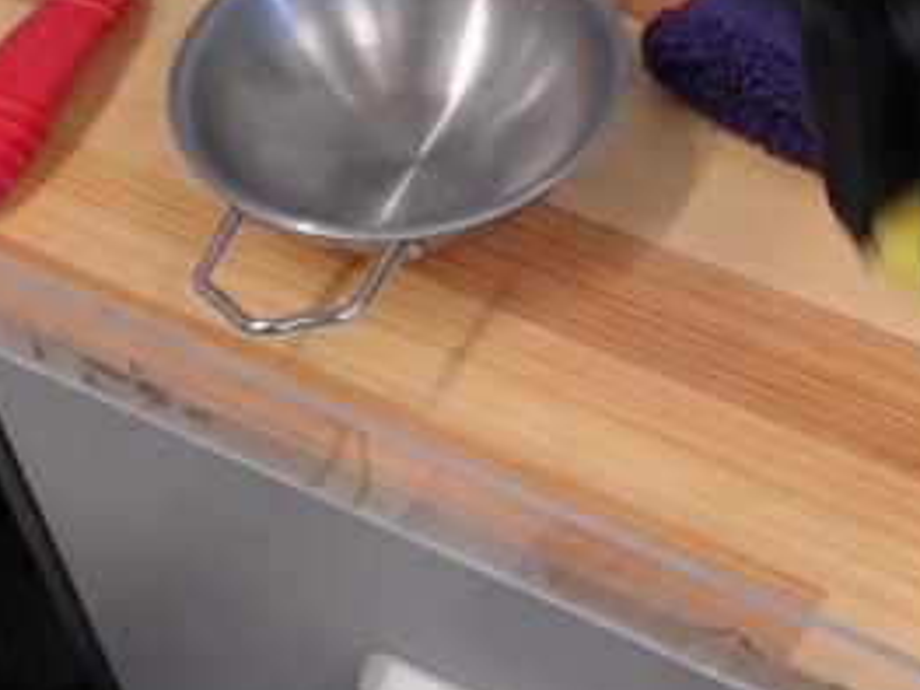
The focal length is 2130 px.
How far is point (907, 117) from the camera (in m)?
0.356
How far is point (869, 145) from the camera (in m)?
0.351
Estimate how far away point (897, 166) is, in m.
0.360
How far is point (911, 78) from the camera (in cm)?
35.7
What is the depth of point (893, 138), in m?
0.356
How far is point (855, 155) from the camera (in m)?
0.349
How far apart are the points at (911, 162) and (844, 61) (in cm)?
3.3
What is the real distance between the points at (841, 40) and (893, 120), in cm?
2.4
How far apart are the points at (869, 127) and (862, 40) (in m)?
0.019
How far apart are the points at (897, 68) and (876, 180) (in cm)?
2.2
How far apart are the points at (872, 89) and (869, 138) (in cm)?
1.0
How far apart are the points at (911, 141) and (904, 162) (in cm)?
0.4
